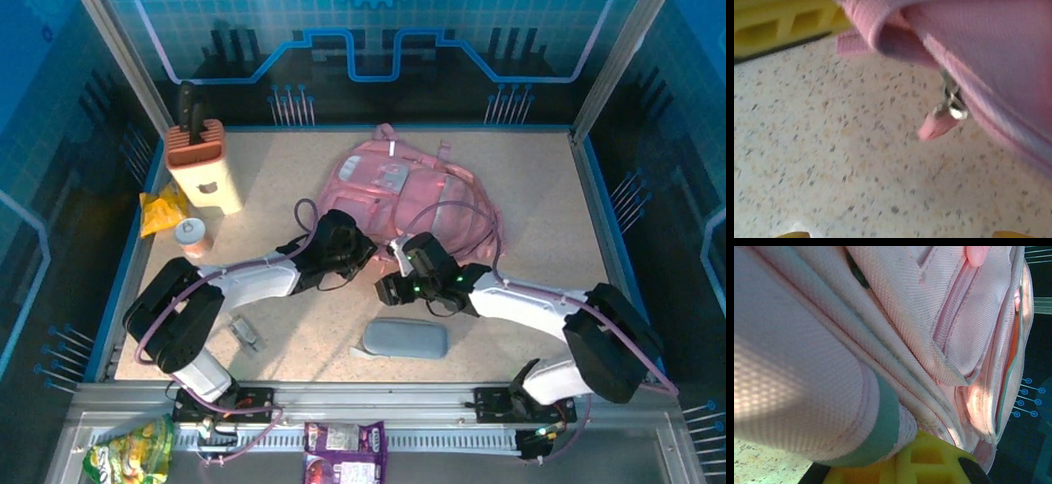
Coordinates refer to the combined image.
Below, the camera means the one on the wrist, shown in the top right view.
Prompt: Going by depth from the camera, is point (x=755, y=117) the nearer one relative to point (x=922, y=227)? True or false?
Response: False.

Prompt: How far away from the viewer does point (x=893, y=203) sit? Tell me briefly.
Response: Its depth is about 16.2 cm.

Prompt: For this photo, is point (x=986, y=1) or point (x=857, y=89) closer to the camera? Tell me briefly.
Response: Point (x=986, y=1) is closer to the camera.

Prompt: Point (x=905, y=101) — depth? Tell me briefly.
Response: It's roughly 17.1 cm from the lens.

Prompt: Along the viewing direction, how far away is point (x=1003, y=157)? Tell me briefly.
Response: 15.1 cm, roughly.

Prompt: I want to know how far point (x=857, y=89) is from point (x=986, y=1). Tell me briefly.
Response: Roughly 11.5 cm.

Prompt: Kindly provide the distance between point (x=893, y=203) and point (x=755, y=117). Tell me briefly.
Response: approx 9.7 cm

